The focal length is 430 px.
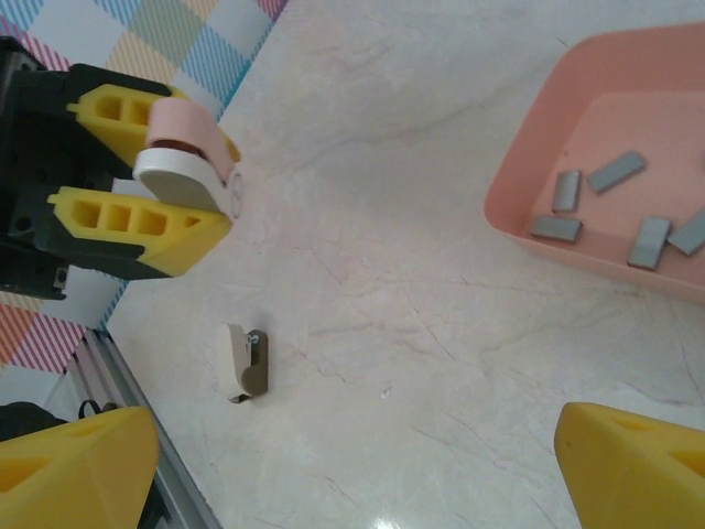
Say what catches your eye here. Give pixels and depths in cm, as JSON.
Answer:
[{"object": "tray", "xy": [628, 121], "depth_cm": 25.8}]

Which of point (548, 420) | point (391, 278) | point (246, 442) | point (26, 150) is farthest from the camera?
point (246, 442)

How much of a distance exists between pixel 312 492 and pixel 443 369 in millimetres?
129

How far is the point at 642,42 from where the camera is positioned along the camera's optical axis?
0.768 ft

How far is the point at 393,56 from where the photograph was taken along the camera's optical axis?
0.445 meters

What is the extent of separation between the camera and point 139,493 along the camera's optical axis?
3.39 inches

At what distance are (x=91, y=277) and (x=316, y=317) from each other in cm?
50.3

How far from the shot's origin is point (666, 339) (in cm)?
20.6

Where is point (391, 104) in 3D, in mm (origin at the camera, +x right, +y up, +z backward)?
(43, 156, -417)

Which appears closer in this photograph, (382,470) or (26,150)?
(26,150)

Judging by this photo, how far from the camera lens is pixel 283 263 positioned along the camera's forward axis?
42.7cm

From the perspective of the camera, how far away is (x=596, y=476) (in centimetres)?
7.8

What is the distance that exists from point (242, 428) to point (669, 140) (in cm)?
36.7

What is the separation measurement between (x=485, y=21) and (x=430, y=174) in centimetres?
15.5

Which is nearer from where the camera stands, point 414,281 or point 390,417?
point 390,417

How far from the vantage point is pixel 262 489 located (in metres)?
0.332

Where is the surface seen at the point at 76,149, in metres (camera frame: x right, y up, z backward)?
(-0.121, 0.052, -0.191)

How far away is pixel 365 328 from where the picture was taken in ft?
1.079
